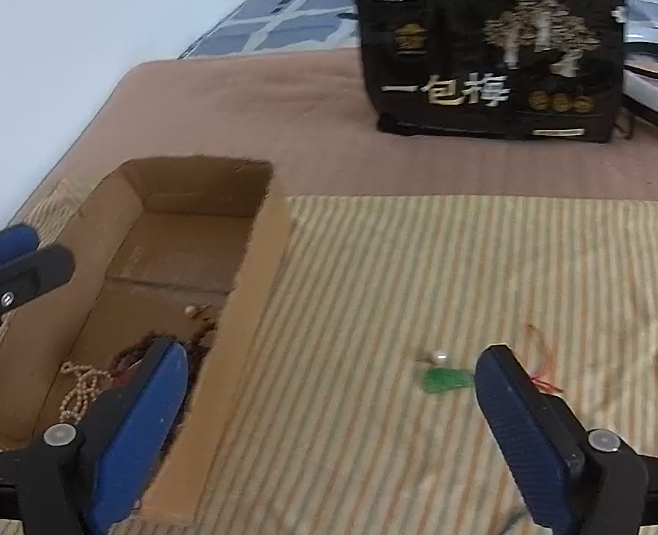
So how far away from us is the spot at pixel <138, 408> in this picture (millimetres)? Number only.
87
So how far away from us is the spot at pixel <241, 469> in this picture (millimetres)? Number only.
252
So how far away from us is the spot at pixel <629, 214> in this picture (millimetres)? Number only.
292
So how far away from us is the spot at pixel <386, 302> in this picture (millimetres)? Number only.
303
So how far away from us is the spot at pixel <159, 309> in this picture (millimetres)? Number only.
331
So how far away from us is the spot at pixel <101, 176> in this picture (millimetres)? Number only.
471
